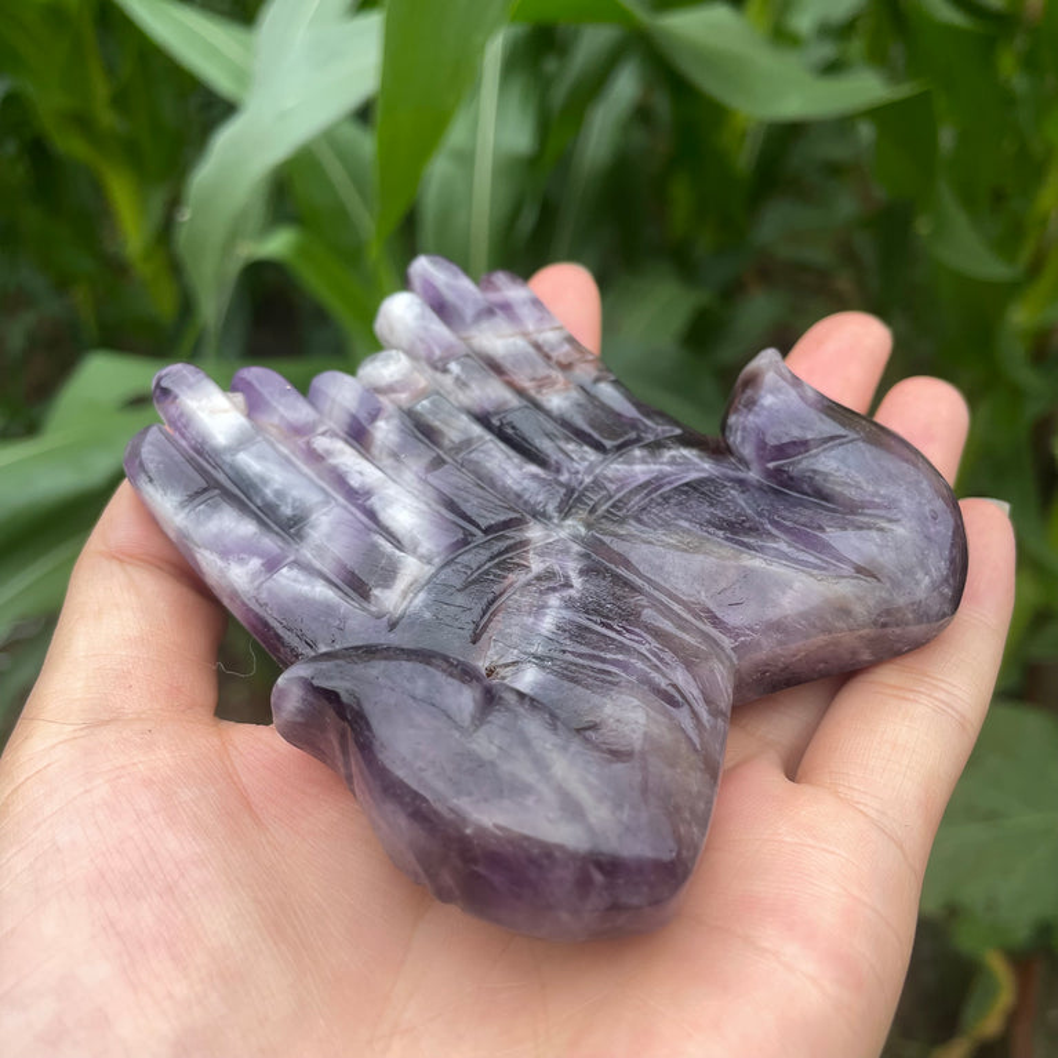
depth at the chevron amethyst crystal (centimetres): 17.1
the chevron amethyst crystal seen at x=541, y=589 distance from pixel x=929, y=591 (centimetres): 4.6
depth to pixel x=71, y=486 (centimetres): 21.5
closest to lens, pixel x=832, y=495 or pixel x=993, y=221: pixel x=832, y=495
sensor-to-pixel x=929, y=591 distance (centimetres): 17.6
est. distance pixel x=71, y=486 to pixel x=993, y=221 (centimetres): 15.9
